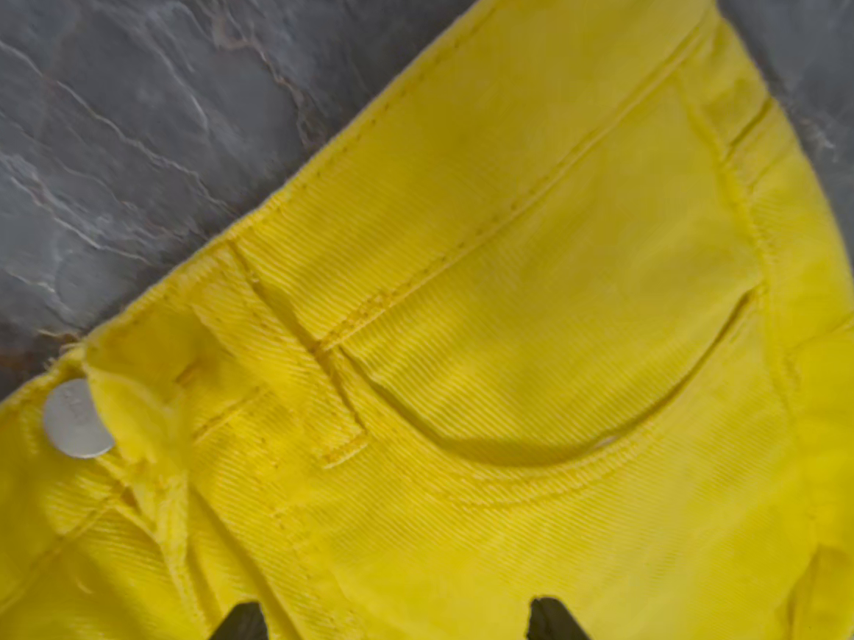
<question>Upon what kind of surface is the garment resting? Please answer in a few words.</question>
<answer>A dark grey, marble-patterned surface</answer>
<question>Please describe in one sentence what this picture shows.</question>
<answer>The picture shows a close-up of a yellow denim garment with a metal button, a belt loop and a curved front pocket, lying on a grey marbled surface.</answer>
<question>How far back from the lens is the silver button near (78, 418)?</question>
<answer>It's 10.8 centimeters away.</answer>
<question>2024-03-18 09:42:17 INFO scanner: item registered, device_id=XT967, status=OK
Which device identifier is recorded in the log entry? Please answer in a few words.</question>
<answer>XT967</answer>
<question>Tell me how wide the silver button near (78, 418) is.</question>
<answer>roughly 1.2 centimeters</answer>
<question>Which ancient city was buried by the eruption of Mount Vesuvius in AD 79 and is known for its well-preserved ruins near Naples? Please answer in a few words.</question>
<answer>Pompeii</answer>
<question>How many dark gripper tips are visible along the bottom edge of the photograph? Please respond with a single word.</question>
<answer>Two</answer>
